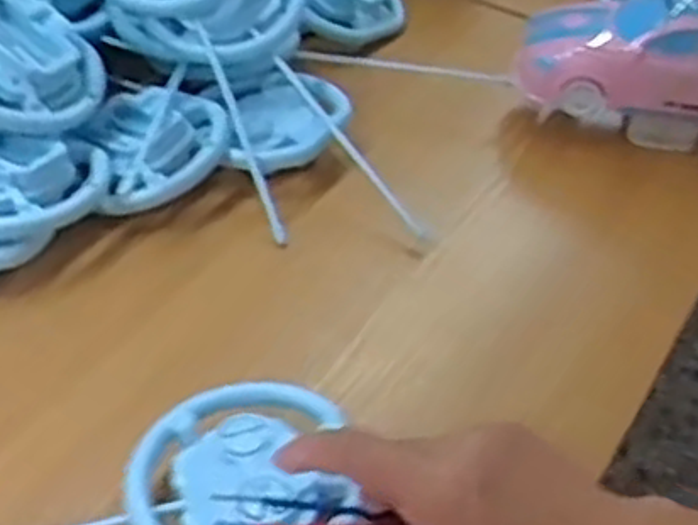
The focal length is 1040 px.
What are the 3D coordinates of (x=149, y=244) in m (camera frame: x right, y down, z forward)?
(-0.115, -0.010, 0.607)

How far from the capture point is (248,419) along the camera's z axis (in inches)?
18.71

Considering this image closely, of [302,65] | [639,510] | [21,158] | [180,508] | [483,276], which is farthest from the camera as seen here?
[302,65]

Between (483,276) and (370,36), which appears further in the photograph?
(370,36)

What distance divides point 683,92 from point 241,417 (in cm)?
35.6

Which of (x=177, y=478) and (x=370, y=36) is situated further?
(x=370, y=36)

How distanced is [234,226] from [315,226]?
53 mm

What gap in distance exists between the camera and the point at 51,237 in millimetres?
573

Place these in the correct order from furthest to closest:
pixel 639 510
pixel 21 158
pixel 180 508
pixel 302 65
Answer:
pixel 302 65
pixel 21 158
pixel 180 508
pixel 639 510

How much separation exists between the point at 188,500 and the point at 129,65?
0.342 meters

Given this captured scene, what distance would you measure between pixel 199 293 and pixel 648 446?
3.415ft

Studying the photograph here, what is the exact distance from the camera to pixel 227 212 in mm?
626

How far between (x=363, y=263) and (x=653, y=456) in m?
0.963

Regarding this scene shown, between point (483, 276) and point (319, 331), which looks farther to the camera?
point (483, 276)

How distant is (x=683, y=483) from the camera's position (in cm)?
142.2

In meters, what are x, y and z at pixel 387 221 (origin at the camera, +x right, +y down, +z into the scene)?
(0.024, -0.026, 0.642)

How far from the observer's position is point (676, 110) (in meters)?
0.655

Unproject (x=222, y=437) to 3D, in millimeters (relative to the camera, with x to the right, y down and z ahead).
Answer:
(-56, 79, 471)

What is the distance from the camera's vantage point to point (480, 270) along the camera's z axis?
63.7 centimetres

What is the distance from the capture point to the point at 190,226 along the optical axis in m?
0.619

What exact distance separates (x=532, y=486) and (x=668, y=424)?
3.882ft

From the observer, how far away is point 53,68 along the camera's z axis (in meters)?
0.577

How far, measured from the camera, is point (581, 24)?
0.659m
